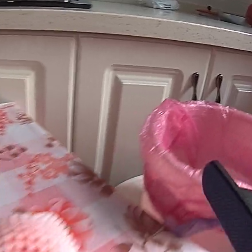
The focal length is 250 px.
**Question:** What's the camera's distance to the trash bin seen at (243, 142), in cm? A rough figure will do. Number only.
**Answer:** 44

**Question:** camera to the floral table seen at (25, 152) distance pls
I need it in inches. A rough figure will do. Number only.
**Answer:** 15

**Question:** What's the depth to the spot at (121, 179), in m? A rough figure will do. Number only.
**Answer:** 0.68

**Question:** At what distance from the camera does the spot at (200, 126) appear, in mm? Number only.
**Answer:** 451

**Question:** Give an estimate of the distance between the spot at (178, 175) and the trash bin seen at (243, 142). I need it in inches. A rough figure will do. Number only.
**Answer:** 9

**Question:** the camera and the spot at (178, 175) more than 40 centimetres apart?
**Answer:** no

